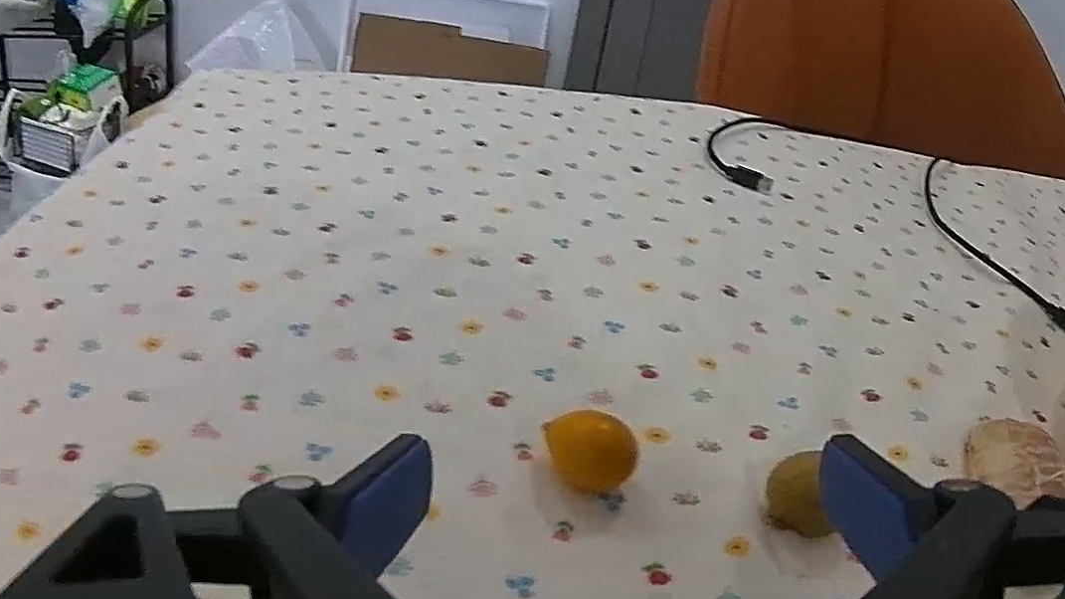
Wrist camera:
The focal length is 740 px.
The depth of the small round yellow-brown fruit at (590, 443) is 199mm.
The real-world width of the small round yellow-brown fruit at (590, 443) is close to 25mm.
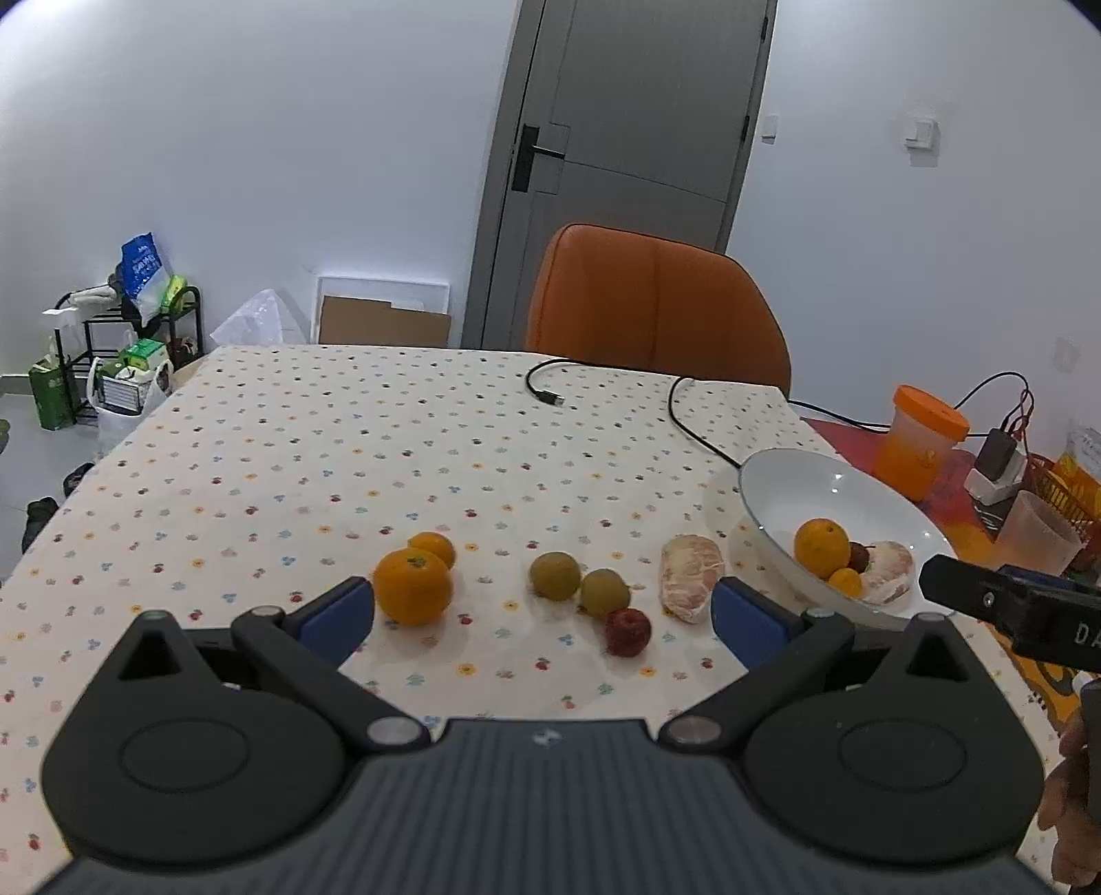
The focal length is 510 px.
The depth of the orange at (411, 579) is 219mm.
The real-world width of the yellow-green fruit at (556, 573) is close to 26mm.
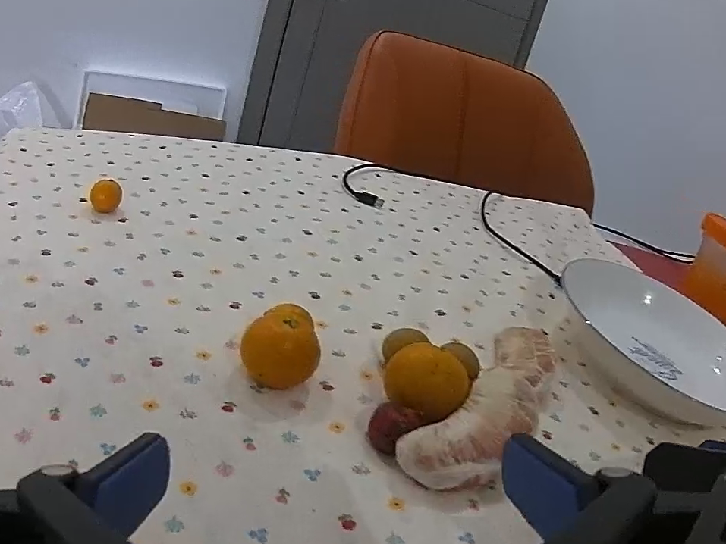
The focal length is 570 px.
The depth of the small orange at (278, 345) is 259mm.
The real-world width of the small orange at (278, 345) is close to 38mm.
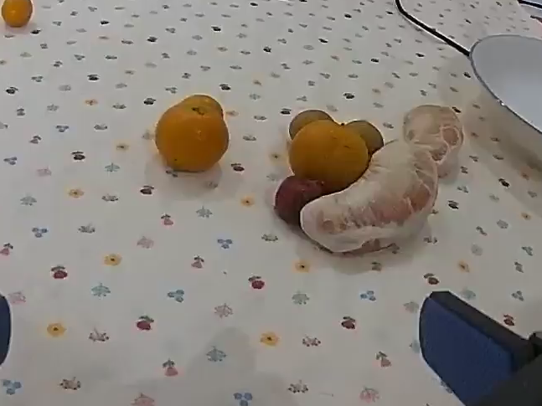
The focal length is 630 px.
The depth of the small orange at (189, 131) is 316mm.
